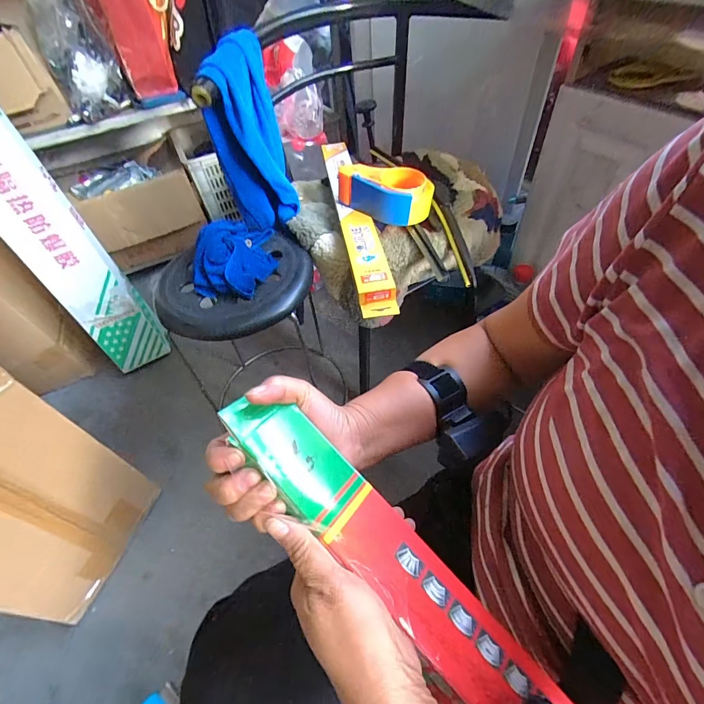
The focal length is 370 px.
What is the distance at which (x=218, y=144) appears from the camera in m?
0.59

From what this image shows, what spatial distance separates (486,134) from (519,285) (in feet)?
2.26

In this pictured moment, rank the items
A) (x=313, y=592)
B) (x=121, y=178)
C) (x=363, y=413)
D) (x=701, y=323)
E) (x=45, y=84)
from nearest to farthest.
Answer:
1. (x=701, y=323)
2. (x=313, y=592)
3. (x=363, y=413)
4. (x=45, y=84)
5. (x=121, y=178)

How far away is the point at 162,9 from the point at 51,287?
2.443 ft

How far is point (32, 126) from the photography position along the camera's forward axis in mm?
960

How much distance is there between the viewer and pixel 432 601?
242mm

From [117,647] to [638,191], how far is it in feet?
3.29

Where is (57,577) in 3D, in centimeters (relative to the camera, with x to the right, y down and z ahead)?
(-50.5, 38.8, 62.8)

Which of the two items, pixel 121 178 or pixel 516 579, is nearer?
pixel 516 579

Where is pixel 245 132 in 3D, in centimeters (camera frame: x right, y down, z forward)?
(-17.0, -35.0, 58.2)

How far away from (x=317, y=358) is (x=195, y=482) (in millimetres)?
454

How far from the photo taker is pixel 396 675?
0.19 m

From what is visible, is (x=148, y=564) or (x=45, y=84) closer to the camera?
(x=148, y=564)

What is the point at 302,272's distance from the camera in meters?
0.64

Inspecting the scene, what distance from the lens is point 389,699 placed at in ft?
0.60

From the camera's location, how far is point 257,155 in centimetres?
61.4

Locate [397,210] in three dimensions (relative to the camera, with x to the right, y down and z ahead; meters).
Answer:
(0.077, -0.238, 0.613)

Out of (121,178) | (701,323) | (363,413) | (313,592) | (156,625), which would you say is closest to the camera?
(701,323)

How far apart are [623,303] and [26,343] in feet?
3.96

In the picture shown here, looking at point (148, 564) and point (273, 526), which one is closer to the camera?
point (273, 526)

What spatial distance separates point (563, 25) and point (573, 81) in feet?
0.48

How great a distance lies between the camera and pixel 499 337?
0.36m

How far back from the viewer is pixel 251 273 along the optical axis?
1.936ft
